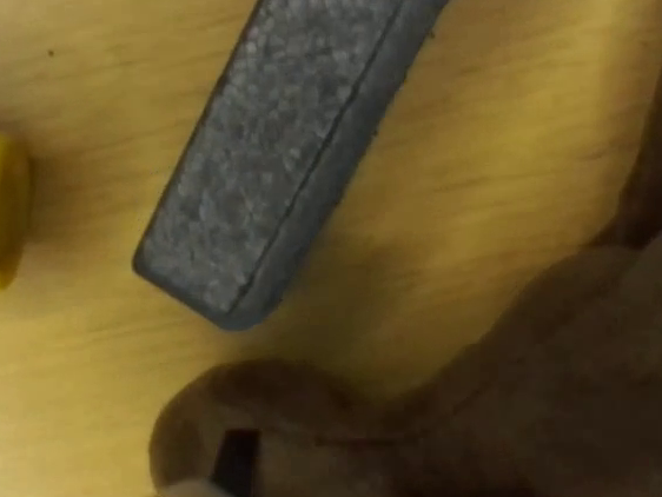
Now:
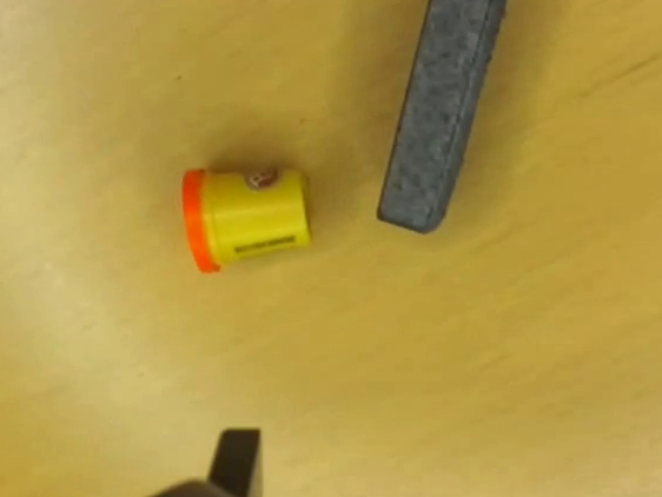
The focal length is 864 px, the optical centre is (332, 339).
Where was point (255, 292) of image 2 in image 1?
out of view
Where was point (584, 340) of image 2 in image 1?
out of view
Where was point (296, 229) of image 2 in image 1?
out of view
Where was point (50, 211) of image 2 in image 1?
out of view
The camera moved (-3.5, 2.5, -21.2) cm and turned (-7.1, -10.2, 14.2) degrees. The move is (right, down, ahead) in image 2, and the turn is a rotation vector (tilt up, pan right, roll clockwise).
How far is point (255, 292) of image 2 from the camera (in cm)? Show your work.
In image 1: out of view, so can't triangulate
Depth by eye ≈ 47.6 cm
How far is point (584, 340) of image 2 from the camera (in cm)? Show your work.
In image 1: out of view, so can't triangulate
Depth by eye ≈ 46.1 cm
